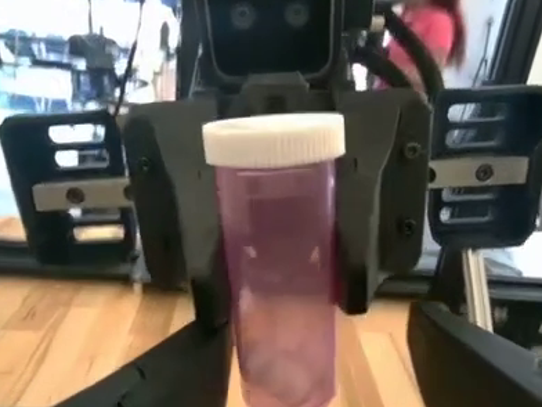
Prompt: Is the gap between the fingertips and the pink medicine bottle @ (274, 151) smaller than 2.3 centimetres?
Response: no

